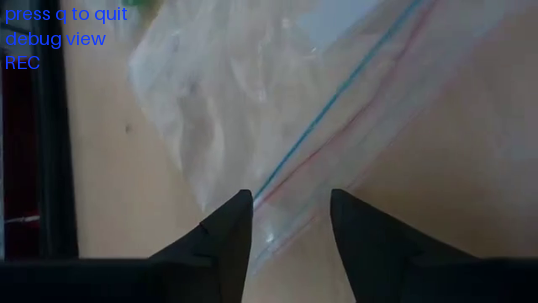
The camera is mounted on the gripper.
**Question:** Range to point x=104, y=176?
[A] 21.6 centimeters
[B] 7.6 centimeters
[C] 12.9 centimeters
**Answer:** A

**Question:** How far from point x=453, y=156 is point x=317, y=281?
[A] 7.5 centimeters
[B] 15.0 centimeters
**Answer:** A

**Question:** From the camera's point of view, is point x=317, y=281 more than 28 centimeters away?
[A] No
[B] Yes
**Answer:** A

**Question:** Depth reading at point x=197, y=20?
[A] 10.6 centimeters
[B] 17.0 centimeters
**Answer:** B

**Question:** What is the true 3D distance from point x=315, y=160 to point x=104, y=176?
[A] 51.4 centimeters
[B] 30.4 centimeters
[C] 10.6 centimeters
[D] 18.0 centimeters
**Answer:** D

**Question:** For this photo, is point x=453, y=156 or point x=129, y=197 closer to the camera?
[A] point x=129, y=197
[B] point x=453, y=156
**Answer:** B

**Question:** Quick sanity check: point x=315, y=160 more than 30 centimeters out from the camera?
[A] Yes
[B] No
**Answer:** B

